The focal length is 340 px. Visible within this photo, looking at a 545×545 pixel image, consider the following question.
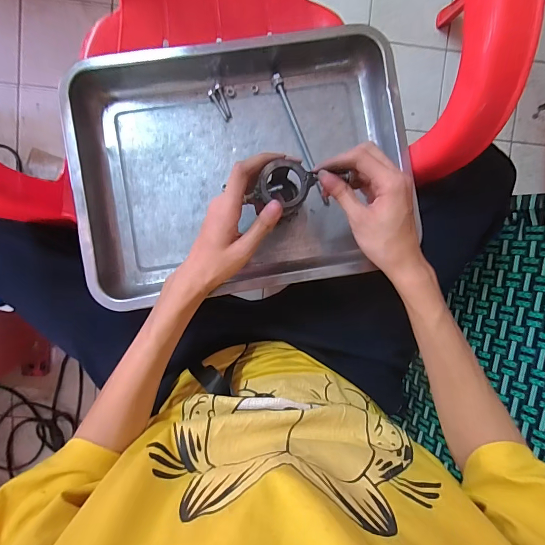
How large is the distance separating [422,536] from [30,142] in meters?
1.027

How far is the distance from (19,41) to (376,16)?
33.46 inches

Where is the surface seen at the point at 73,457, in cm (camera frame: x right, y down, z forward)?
(-18.1, 16.9, 30.7)

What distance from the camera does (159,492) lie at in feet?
0.883

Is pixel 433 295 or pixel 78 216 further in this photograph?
pixel 78 216

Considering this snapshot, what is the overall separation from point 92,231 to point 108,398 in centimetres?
18.6

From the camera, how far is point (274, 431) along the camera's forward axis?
0.351 metres

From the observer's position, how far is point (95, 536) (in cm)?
22.3

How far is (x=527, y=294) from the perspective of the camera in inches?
21.03

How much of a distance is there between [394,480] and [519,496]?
0.102 metres

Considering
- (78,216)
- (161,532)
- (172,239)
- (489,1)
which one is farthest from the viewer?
(172,239)

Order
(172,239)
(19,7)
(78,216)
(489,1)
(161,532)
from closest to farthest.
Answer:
(161,532), (489,1), (78,216), (172,239), (19,7)

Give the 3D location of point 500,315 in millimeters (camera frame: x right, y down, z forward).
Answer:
(384, 73, 567)

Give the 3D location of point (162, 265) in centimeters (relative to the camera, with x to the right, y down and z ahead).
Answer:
(-14.1, -0.9, 43.0)

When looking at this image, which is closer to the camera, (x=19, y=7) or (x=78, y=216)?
(x=78, y=216)

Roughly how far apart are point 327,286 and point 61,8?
36.63 inches

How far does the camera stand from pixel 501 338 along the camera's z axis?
561 millimetres

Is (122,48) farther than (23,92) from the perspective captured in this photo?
No

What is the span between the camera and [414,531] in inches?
9.44

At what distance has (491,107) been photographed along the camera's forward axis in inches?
12.01

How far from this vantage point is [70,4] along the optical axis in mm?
807

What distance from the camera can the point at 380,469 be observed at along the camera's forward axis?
1.011 ft

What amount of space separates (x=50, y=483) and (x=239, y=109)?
449mm
